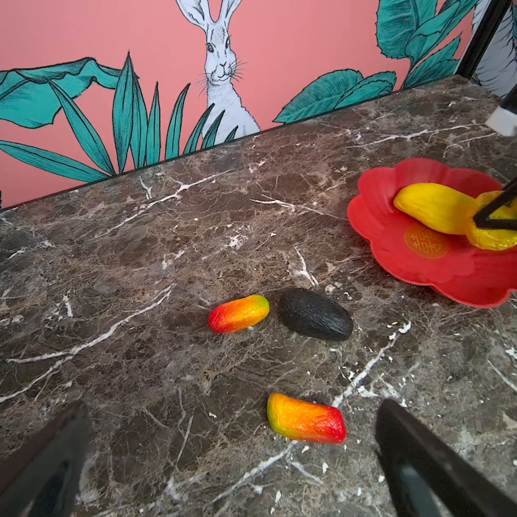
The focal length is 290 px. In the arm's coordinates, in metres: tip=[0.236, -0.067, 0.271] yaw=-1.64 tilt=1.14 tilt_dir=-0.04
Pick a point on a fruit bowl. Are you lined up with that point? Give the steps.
Fruit bowl: at (425, 257)
Where the gripper would land if lowered straight down: (248, 472)
Gap right in the image: about 0.272 m
Gap up in the image: about 0.237 m
Image right, in the arm's axes = (cos(yaw), sin(yaw)) = (cos(-1.64), sin(-1.64)) = (-0.069, -0.998)
Image up, in the arm's axes = (-sin(yaw), cos(yaw)) = (0.998, -0.069)
Move = gap right * image right + gap up * image up = 0.272 * (-0.069, -0.998) + 0.237 * (0.998, -0.069) = (0.218, -0.288) m
New position = tip + move = (0.236, -0.067) + (0.218, -0.288) = (0.454, -0.355) m
Length of the move = sqrt(0.218^2 + (-0.288)^2) = 0.361 m
Lined up (within 0.02 m)? 0.361 >= 0.02, so no
